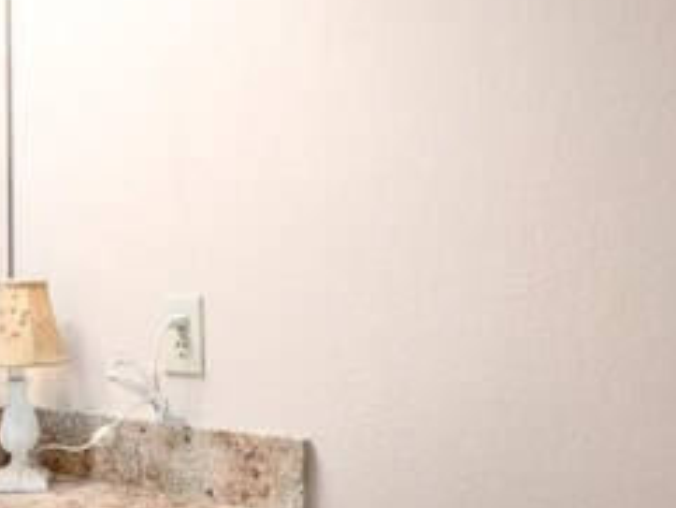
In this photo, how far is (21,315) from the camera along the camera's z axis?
1218mm

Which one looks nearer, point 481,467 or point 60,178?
point 481,467

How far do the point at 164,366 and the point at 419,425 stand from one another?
0.40 metres

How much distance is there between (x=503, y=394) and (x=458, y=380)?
0.19 ft

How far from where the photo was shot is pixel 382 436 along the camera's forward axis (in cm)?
111

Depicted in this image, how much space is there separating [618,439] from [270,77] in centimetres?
64

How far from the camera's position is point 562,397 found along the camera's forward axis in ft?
3.35

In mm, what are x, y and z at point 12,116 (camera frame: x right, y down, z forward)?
(-563, -236, 1376)

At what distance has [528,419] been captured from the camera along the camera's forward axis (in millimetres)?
1036

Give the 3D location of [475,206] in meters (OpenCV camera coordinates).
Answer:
(0.16, -0.06, 1.06)

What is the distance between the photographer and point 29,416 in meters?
1.24

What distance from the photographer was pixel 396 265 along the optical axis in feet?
3.60

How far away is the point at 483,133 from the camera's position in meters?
1.05

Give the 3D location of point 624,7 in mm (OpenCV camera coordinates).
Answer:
(316, -279, 993)

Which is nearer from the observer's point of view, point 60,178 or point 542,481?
point 542,481

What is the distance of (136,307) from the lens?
127 centimetres

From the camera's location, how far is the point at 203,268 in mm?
1217

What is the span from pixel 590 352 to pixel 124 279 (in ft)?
2.25

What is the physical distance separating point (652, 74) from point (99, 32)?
2.64ft

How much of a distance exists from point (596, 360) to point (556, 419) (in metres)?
0.08
